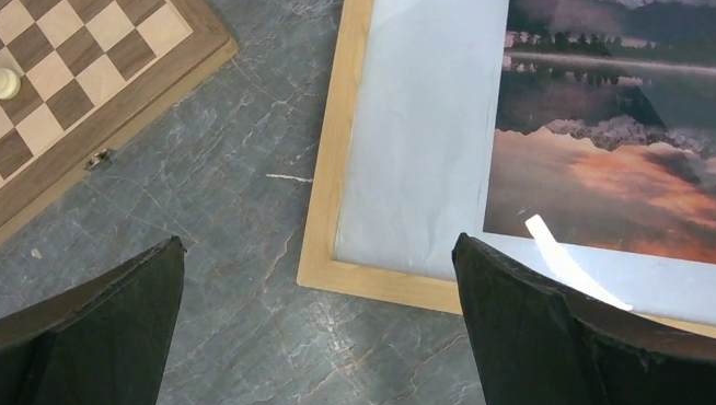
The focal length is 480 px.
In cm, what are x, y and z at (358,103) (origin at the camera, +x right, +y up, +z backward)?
(0.0, 7.5, -36.0)

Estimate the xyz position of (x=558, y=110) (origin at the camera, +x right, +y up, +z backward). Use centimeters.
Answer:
(14.5, 6.7, -35.2)

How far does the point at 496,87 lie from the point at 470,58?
2.9 cm

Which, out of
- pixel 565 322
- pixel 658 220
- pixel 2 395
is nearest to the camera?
pixel 2 395

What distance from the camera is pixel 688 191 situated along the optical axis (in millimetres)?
343

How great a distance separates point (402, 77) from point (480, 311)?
0.261 m

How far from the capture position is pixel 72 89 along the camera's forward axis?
1.142 feet

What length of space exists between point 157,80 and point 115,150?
0.070 meters

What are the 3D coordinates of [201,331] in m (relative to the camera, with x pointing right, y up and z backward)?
(-0.118, -0.097, -0.353)

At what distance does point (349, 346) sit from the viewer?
0.347 meters

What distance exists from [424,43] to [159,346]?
0.996 ft

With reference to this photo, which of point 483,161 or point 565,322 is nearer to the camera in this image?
point 565,322

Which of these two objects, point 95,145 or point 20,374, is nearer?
point 20,374

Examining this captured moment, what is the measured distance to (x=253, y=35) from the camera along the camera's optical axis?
37.0 cm

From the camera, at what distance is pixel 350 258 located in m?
0.352

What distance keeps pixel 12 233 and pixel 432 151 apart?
0.341 meters

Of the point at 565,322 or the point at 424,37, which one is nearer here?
the point at 565,322

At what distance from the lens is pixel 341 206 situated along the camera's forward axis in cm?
35.6

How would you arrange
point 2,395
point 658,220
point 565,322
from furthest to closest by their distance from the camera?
1. point 658,220
2. point 565,322
3. point 2,395

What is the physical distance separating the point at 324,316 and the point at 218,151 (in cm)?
15.0

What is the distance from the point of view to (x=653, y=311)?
13.16 inches

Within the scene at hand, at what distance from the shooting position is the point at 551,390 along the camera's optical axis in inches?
3.60

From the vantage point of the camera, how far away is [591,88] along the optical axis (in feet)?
1.155
